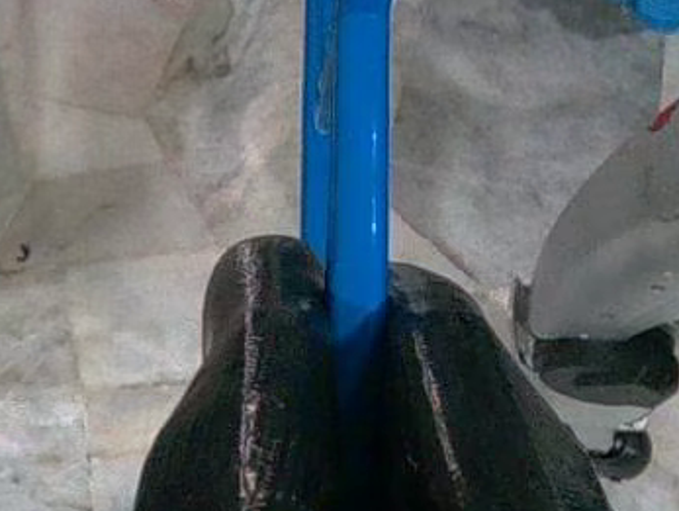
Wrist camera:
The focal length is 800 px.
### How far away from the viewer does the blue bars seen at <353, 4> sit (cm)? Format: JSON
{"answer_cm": 8.0}

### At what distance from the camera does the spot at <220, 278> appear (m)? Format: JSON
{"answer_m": 0.083}

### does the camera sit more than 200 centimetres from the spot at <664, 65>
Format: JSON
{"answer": false}

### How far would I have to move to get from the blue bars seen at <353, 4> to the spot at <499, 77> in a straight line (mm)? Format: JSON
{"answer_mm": 929}

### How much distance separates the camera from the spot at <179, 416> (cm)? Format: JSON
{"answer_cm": 6.6}

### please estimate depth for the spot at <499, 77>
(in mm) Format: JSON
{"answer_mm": 969}

